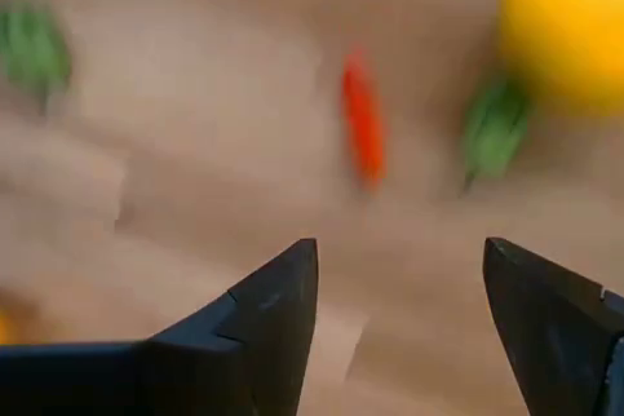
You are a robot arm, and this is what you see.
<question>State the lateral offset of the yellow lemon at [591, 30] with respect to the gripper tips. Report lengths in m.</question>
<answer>Seen from the wrist camera, the yellow lemon at [591, 30] is offset from the fingertips by 0.059 m right.</answer>
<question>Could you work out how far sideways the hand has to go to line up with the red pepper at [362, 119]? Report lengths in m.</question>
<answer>Relative to the jaws, the side-to-side position of the red pepper at [362, 119] is 0.014 m left.</answer>
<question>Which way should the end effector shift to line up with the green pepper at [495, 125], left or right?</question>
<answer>To line up with the green pepper at [495, 125], the gripper must shift right.</answer>
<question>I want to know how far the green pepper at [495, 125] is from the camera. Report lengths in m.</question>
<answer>The camera is separated from the green pepper at [495, 125] by 0.171 m.</answer>
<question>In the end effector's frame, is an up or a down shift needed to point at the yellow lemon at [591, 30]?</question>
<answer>To aim directly at the yellow lemon at [591, 30], the end effector must shift, in its own frame, up.</answer>
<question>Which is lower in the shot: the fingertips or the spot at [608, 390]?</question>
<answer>The spot at [608, 390] is lower in the shot.</answer>
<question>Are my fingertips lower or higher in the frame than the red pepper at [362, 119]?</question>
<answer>The fingertips are lower in the frame.</answer>
